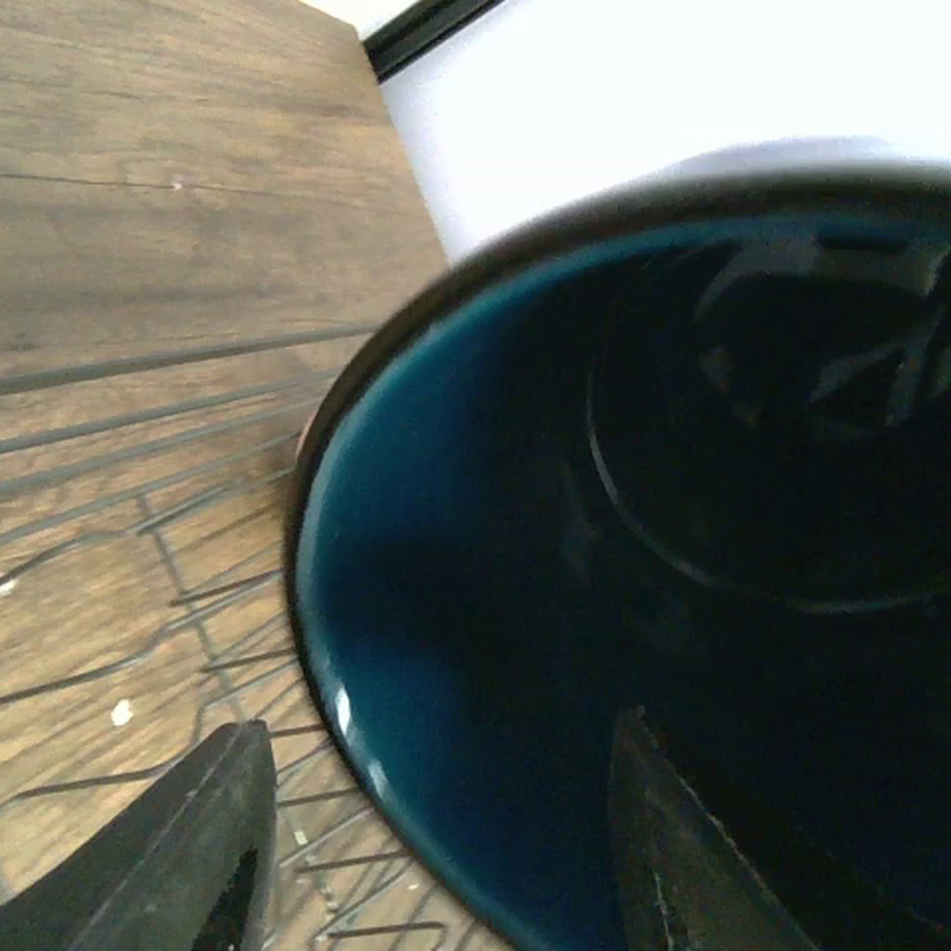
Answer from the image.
Please estimate how far the dark blue mug lies ahead of the gripper tips along its pointing axis. Roughly is fine.
5cm
Need to align with the dark blue mug: what's my horizontal and vertical correction? Roughly is fine.
Right by 4cm and up by 0cm
